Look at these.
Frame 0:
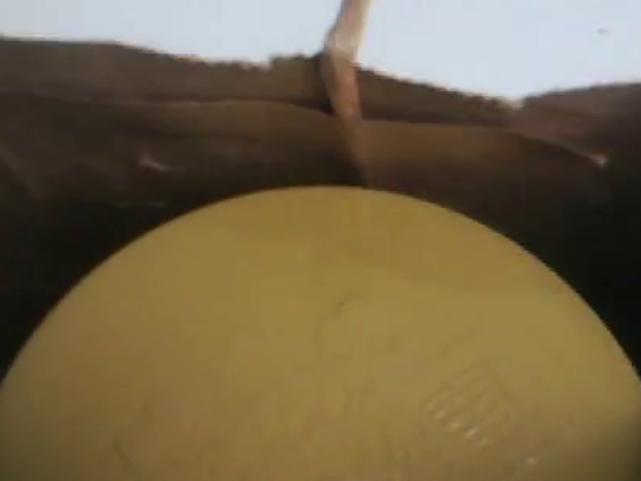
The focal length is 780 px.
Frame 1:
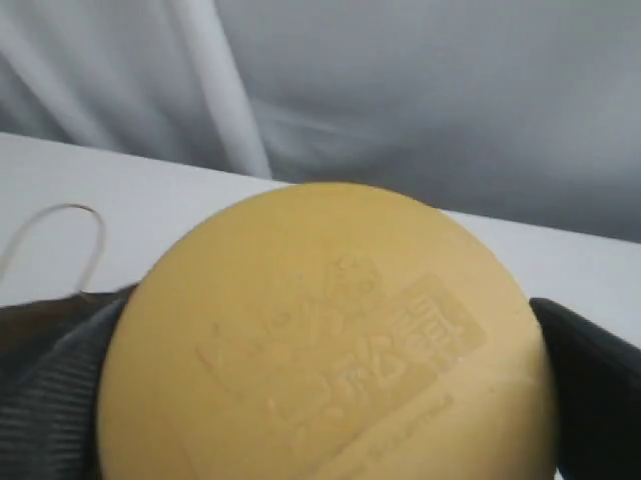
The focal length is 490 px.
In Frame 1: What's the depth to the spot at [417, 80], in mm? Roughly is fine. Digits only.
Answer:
667
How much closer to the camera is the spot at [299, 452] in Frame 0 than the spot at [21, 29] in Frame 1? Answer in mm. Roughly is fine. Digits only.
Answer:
708
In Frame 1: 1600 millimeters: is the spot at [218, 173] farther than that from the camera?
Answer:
no
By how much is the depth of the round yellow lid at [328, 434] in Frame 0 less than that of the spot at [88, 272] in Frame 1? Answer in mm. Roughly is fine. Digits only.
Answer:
630
